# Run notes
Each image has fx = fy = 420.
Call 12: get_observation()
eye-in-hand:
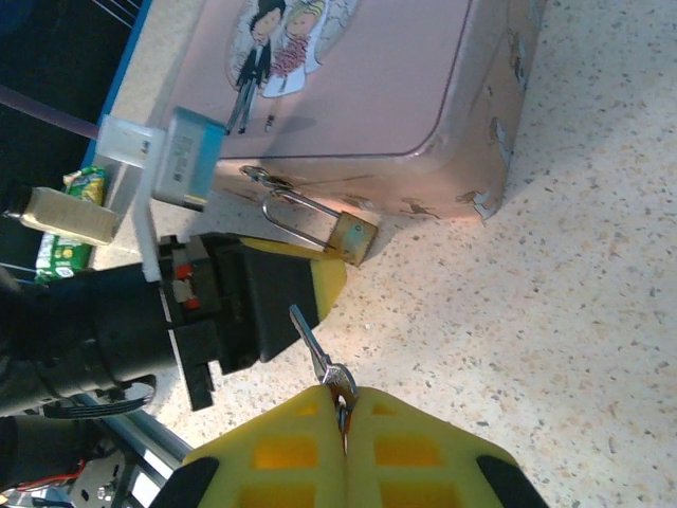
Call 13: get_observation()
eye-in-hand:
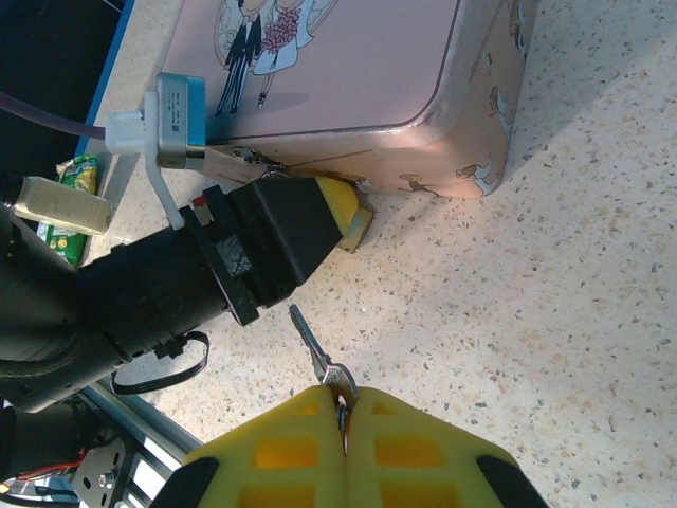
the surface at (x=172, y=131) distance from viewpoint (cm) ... 20.8
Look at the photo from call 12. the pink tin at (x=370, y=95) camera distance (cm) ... 19.4
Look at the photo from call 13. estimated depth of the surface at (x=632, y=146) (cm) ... 19.2
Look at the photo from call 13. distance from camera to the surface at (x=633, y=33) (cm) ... 20.3
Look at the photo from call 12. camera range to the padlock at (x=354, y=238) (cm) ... 27.0
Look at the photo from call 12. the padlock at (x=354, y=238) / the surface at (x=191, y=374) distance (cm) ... 13.3
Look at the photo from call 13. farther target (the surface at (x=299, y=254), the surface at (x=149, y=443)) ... surface at (x=149, y=443)
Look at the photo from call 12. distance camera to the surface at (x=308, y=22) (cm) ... 24.0
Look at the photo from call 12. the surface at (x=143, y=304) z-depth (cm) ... 19.0
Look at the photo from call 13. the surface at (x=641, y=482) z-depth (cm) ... 16.2
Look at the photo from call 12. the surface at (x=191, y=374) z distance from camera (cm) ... 17.8
